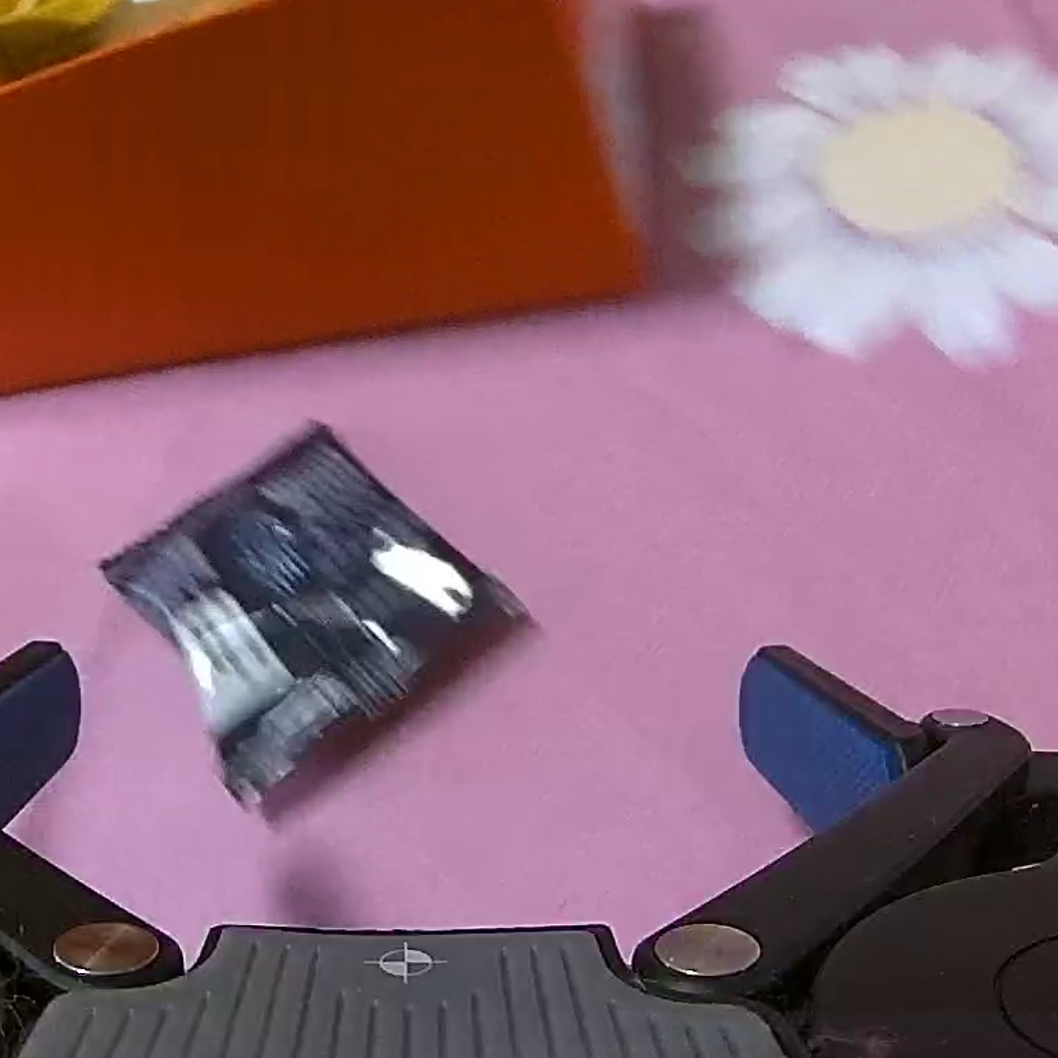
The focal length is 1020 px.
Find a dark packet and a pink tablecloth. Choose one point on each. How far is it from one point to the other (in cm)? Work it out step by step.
Dark packet: at (315, 611), depth ≈ 20.2 cm
Pink tablecloth: at (671, 515), depth ≈ 20.7 cm
Difference across the image ≈ 7.5 cm
Depth difference = 20.7 - 20.2 = 0.5 cm
Total distance = √(difference across the image² + depth difference²) = √(7.5² + 0.5²) = 7.5 cm
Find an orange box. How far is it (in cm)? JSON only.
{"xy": [233, 173], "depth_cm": 23.9}
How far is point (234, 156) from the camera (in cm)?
23.5
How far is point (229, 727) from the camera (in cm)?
18.6
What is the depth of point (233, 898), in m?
0.179
